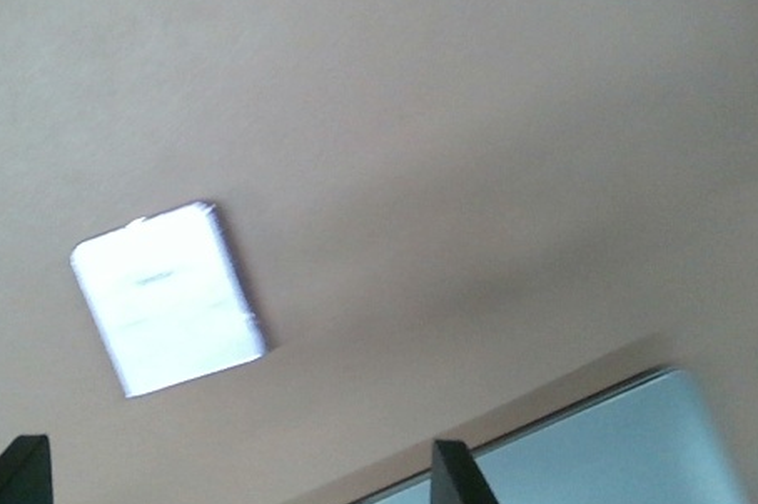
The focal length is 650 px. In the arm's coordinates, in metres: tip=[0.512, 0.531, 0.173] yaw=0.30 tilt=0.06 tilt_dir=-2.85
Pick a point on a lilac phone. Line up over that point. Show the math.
Lilac phone: pixel (164, 299)
Spot straight below the gripper: (284, 297)
Error right in the image ≈ -0.062 m
Error up in the image ≈ 0.000 m
Image right, in the arm's axes = (cos(yaw), sin(yaw)) = (cos(0.30), sin(0.30)) = (0.955, 0.296)
Image up, in the arm's axes = (-sin(yaw), cos(yaw)) = (-0.296, 0.955)
Move = error right × image right + error up × image up = -0.062 × (0.955, 0.296) + 0.000 × (-0.296, 0.955) = (-0.059, -0.018) m
Target = tip + move = (0.512, 0.531) + (-0.059, -0.018) = (0.453, 0.513) m
Length of the move = √((-0.059)² + (-0.018)²) = 0.062 m
Lined up to begin with (within 0.02 m)? 0.062 ≥ 0.02, so no
